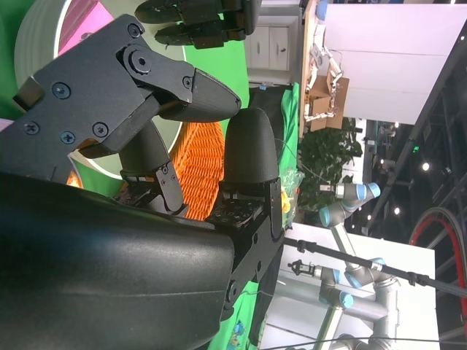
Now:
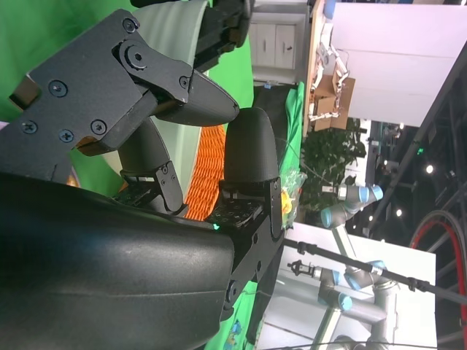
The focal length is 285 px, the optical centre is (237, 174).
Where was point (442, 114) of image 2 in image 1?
[436, 112]
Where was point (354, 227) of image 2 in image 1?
[353, 226]
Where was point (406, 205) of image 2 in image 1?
[404, 204]
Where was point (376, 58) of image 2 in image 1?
[369, 58]
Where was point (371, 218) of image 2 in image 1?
[369, 217]
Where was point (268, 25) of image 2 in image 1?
[262, 28]
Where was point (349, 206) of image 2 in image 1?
[347, 204]
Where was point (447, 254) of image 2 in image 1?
[446, 250]
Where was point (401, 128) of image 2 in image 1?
[396, 127]
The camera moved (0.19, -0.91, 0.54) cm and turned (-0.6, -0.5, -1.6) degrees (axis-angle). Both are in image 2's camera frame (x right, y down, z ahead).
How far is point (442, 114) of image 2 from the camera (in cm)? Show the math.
In image 1: (436, 112)
Lens distortion: small
With the camera's turn undone = (436, 112) rotated by (0.6, 0.5, 1.6) degrees = (442, 114)
Shift in x = 442 - 442 = 0 px, too small to triangulate
Depth ≈ 529.5 cm
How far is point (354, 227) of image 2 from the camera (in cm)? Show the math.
In image 1: (353, 226)
Lens distortion: small
With the camera's turn undone = (353, 226) rotated by (0.6, 0.5, 1.6) degrees = (354, 226)
Shift in y = 226 - 227 = -1 px, too small to triangulate
Depth ≈ 613.0 cm
